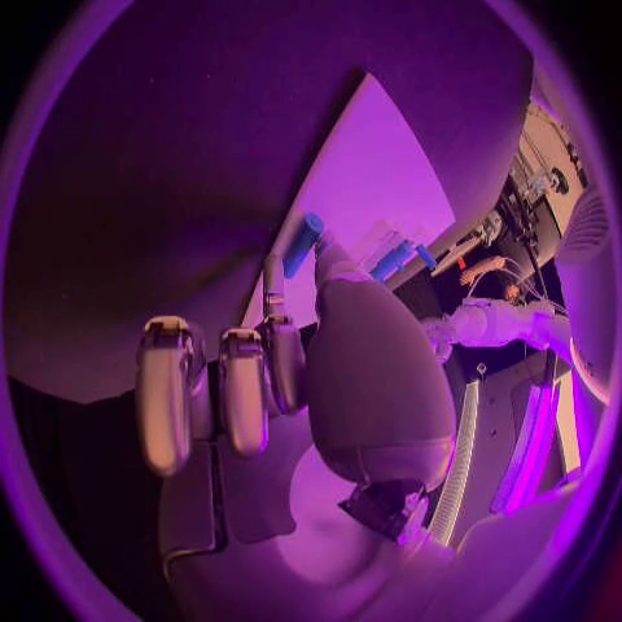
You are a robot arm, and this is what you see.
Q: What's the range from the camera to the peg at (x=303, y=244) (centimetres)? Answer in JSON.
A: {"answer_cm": 13.0}
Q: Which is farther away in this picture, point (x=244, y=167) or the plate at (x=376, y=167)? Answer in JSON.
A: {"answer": "plate at (x=376, y=167)"}
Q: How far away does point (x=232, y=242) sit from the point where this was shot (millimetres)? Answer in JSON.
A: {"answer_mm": 120}
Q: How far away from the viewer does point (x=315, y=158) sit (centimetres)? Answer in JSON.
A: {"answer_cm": 9.0}
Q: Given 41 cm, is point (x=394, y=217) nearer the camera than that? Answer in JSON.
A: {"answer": true}
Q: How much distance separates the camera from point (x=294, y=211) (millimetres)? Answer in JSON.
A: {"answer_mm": 116}
